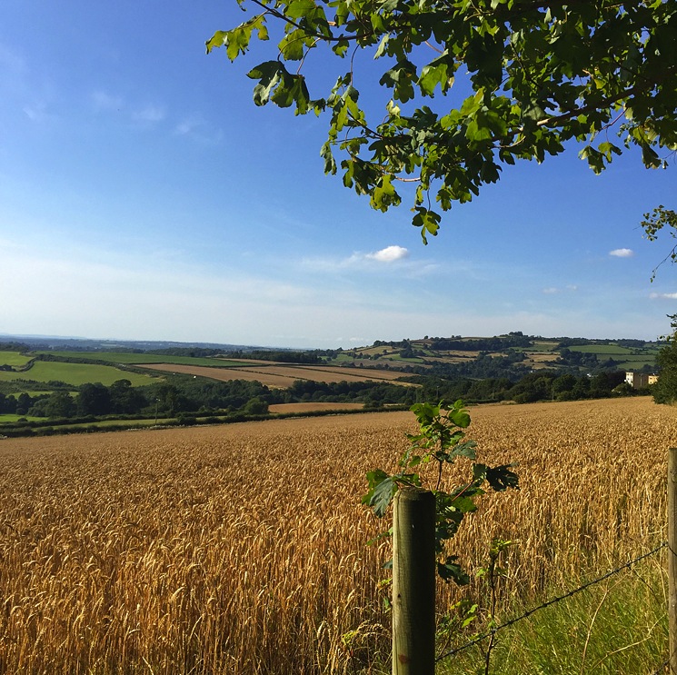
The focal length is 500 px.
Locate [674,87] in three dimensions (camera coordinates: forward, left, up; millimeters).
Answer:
(3113, -2078, 1544)

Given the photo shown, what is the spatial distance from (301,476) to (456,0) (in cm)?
1185

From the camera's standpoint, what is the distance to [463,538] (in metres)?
5.82

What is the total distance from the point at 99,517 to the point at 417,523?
405 inches

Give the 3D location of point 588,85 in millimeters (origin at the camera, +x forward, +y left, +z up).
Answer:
(3643, -1807, 1820)

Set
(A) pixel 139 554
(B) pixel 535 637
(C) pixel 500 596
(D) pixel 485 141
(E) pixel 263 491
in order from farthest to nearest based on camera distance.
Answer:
1. (E) pixel 263 491
2. (A) pixel 139 554
3. (C) pixel 500 596
4. (B) pixel 535 637
5. (D) pixel 485 141

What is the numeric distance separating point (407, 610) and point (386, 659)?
9.57 feet

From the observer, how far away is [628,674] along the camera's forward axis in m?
2.99

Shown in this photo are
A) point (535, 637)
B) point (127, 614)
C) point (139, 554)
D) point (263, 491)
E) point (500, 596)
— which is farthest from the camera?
point (263, 491)

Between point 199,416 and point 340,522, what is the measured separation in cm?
6520

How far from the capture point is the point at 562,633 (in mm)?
3422

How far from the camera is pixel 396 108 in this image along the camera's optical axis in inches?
139

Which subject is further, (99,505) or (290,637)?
(99,505)

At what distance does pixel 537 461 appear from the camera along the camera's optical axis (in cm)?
1288

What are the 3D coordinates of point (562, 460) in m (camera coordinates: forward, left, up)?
(12.53, -5.56, -3.05)

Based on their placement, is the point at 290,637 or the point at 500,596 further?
the point at 500,596

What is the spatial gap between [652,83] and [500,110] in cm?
89

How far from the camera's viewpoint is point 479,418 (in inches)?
1583

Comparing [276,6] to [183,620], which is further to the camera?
[183,620]

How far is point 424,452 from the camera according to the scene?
3.34m

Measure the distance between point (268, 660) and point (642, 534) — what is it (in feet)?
14.9

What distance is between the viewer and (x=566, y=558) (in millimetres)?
5555

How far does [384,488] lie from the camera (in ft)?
7.75
